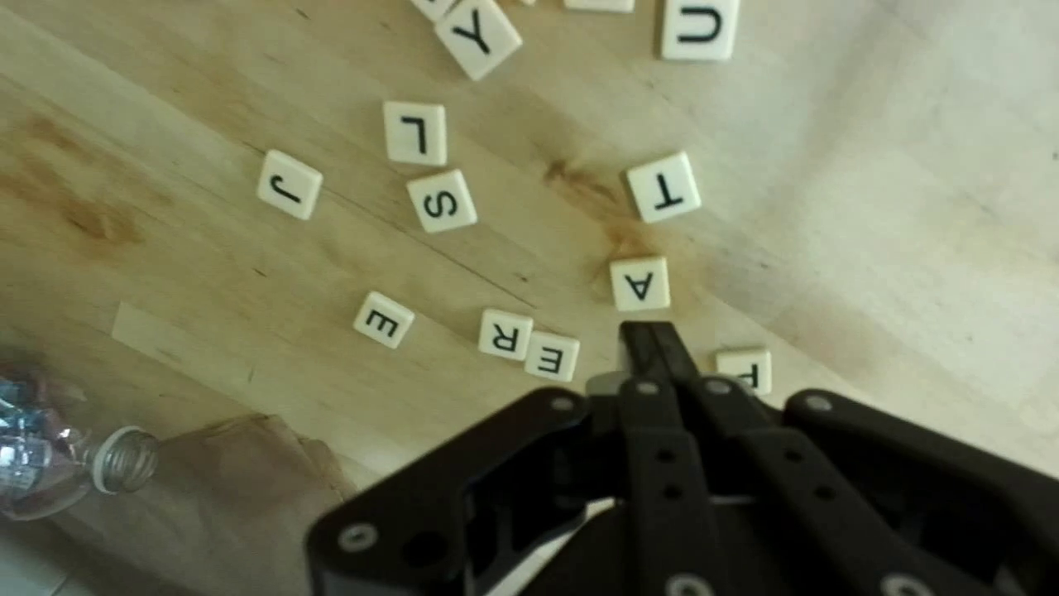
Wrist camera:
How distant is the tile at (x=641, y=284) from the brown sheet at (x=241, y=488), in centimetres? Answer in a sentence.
The real-world distance between the brown sheet at (x=241, y=488) and the tile at (x=641, y=284) is approximately 22.4 centimetres.
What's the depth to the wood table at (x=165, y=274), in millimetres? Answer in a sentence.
Looking through the camera, the wood table at (x=165, y=274) is about 238 millimetres away.
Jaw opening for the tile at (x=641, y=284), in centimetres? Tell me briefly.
In reality, the tile at (x=641, y=284) is 1.9 centimetres wide.
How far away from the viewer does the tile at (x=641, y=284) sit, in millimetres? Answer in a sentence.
The camera is separated from the tile at (x=641, y=284) by 208 millimetres.
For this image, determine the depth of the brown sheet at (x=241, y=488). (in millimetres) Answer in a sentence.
In camera coordinates, the brown sheet at (x=241, y=488) has a depth of 298 millimetres.
